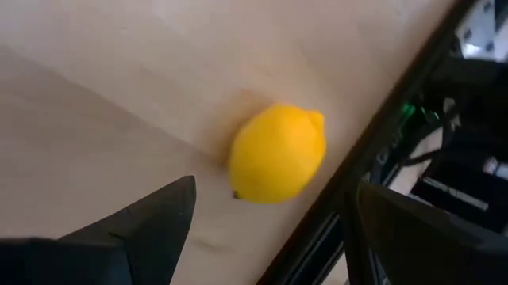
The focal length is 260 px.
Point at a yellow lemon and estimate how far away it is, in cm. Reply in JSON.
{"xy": [279, 143], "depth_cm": 15.5}
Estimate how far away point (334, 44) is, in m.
0.199
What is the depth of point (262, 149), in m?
0.157
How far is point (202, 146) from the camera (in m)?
0.175
